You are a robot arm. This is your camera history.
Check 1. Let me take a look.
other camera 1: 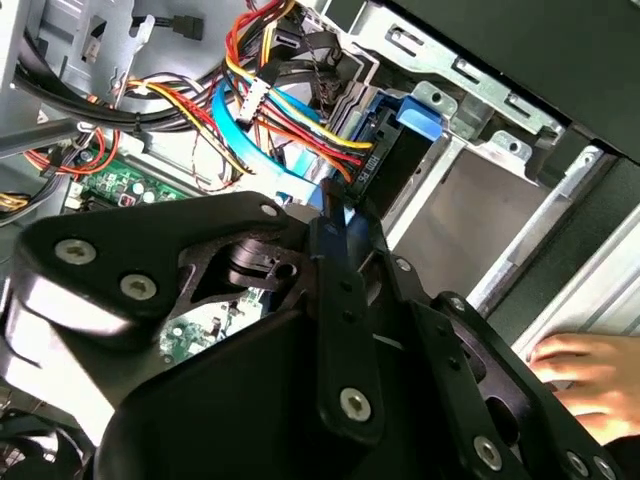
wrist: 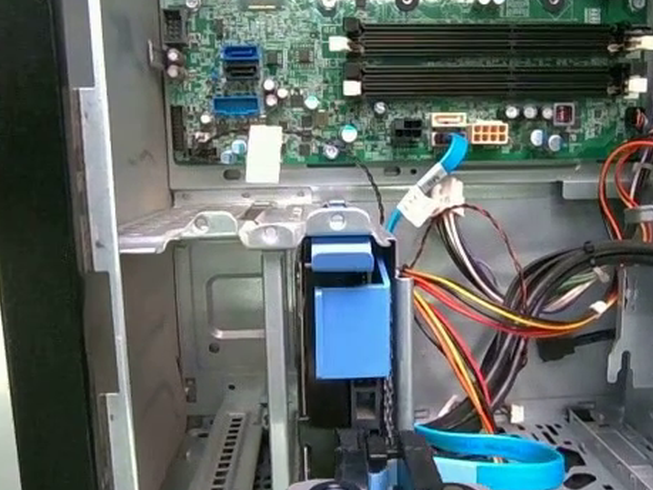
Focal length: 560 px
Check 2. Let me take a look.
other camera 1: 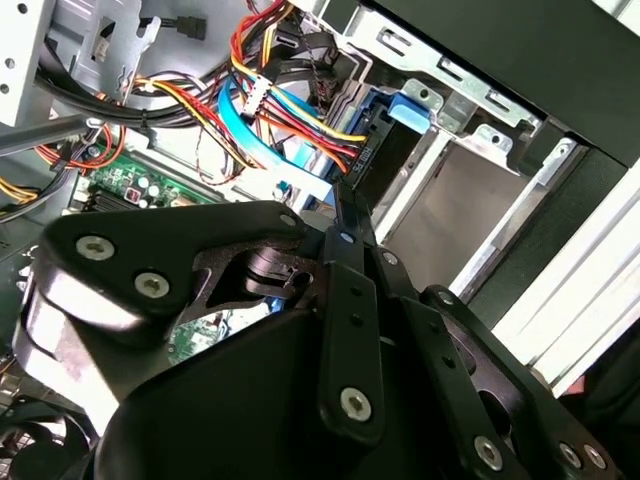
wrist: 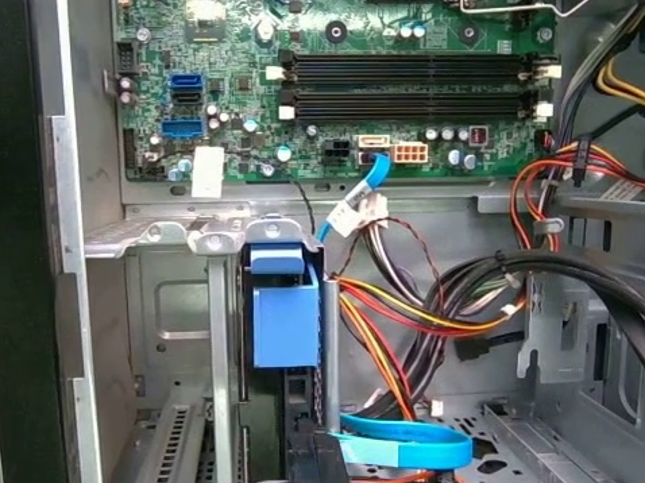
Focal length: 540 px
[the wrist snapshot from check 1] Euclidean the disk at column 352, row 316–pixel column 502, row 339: 130 mm
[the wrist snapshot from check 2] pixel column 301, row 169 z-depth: 304 mm
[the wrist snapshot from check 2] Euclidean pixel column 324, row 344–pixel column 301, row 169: 144 mm
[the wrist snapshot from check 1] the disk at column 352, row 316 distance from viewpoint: 156 mm
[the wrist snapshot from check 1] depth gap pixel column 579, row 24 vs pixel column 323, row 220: 125 mm
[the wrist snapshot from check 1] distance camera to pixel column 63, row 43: 131 mm
